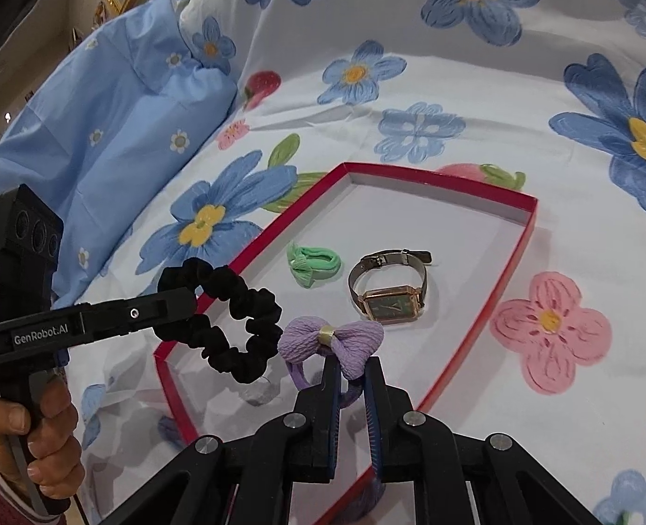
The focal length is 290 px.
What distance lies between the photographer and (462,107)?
0.912 feet

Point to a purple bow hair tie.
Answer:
[331,338]

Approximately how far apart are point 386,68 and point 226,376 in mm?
431

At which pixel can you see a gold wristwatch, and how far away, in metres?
(390,290), 0.173 metres

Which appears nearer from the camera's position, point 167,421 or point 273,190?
point 167,421

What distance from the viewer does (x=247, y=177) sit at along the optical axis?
397mm

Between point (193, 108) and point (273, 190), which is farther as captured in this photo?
point (193, 108)

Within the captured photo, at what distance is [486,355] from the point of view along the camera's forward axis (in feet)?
0.465

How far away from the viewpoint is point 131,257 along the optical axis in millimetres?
428

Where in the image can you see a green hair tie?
(313, 262)

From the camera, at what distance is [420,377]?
0.496ft

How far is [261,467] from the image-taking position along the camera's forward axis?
2.26 inches

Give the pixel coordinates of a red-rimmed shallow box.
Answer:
(524,231)

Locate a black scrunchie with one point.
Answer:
[228, 320]

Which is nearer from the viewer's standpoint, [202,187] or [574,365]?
[574,365]

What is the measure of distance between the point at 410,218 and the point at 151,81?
77.0cm

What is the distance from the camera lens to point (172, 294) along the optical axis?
150 millimetres

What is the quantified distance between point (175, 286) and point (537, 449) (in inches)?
8.89

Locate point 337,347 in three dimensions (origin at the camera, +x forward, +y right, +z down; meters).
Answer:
(0.121, 0.006, 0.037)

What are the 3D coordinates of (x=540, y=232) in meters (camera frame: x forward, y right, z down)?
(0.172, 0.164, -0.027)

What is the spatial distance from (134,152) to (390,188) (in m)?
0.539

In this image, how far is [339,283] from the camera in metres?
0.227

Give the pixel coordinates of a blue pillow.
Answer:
(107, 124)
